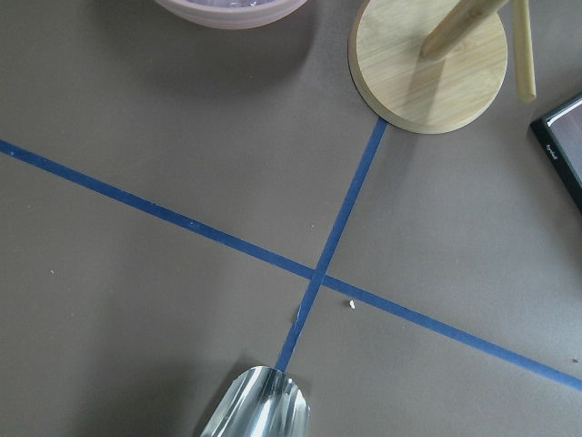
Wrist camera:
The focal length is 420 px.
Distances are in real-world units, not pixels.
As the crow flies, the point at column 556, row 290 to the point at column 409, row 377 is 6.4 inches.
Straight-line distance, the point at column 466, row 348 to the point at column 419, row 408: 2.7 inches.
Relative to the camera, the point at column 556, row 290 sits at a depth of 15.6 inches.
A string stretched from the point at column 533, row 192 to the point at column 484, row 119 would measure 3.3 inches.
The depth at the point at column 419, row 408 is 15.0 inches.
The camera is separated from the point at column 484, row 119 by 15.7 inches.
